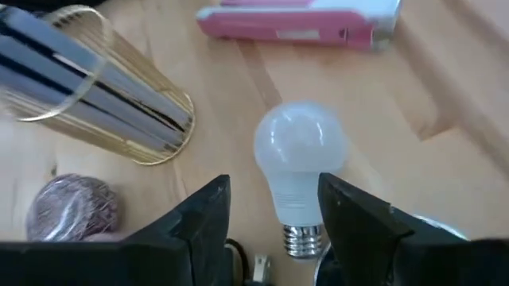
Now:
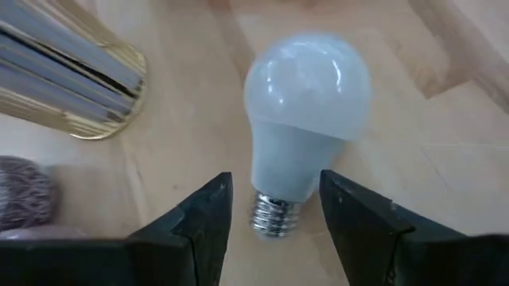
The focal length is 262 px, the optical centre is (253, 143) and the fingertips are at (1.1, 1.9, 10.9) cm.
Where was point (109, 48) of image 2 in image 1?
[166, 92]
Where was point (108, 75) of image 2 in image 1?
[164, 113]
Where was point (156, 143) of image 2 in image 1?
[201, 169]
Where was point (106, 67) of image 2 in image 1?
[163, 106]
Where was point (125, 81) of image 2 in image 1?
[177, 118]
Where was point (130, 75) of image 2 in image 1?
[182, 114]
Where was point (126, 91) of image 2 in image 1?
[178, 127]
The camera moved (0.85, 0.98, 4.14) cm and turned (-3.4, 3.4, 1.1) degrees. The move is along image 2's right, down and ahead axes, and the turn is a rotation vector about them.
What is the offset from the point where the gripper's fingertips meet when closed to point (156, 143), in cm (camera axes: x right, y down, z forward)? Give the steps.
Same point in image 1: (201, 169)
Lens distortion: small
With the camera's turn undone = (201, 169) rotated by (3.4, -3.4, -1.1) degrees = (185, 155)
Shift in x = 185 - 156 = 29 px
Pixels from centre = 185 - 253 = -68 px
Depth = (focal length · move right - pixels from centre · move ahead) / shift = (262 · 0.85 - (-68) · 4.14) / 29 = (222.7 - (-281.52)) / 29 = 504.22 / 29 = 17.4 cm
Right of the camera = (x - centre x) · depth / focal length = (156 - 253) · 17.4 / 262 = -6.4 cm
Down from the camera = (y - centre y) · depth / focal length = (143 - 143) · 17.4 / 262 = 0.0 cm
Offset = (right, down, depth) - fingertips = (-6.4, 0.0, 17.4) - (1.1, 1.9, 10.9) = (-7.5, -1.9, 6.5) cm
Would closing now pinch that exact spot? no
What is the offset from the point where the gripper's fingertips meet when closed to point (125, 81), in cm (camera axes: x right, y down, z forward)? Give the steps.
Same point in image 1: (177, 118)
Lens distortion: small
With the camera's turn undone = (177, 118) rotated by (3.4, -3.4, -1.1) degrees = (159, 103)
Shift in x = 159 - 125 = 34 px
Pixels from centre = 159 - 253 = -94 px
Depth = (focal length · move right - pixels from centre · move ahead) / shift = (262 · 0.85 - (-94) · 4.14) / 34 = (222.7 - (-389.16)) / 34 = 611.86 / 34 = 18.0 cm
Right of the camera = (x - centre x) · depth / focal length = (125 - 253) · 18.0 / 262 = -8.8 cm
Down from the camera = (y - centre y) · depth / focal length = (81 - 143) · 18.0 / 262 = -4.3 cm
Offset = (right, down, depth) - fingertips = (-8.8, -4.3, 18.0) - (1.1, 1.9, 10.9) = (-9.9, -6.2, 7.1) cm
Would closing now pinch that exact spot? no
